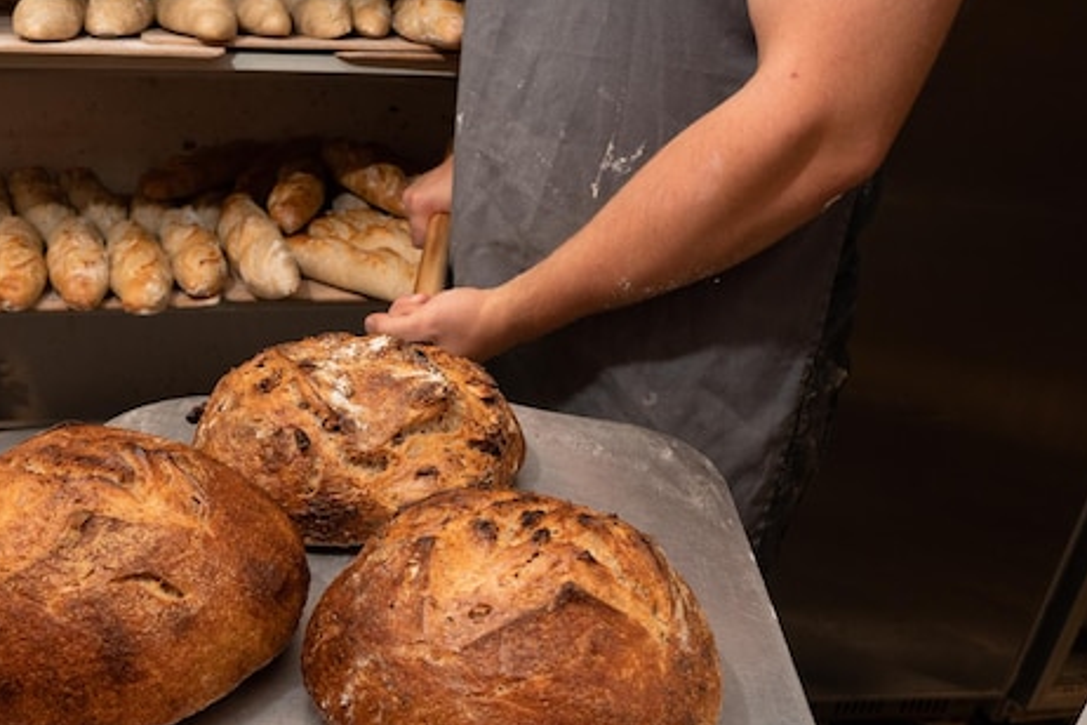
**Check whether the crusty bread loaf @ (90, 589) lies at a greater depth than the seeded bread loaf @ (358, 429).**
No

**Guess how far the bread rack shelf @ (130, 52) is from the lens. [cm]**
149.1 cm

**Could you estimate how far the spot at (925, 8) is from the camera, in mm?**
970 mm

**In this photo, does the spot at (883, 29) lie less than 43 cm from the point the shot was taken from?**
No

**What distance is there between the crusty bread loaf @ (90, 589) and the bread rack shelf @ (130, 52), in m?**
0.810 m

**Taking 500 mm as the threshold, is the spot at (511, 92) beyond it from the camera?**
Yes

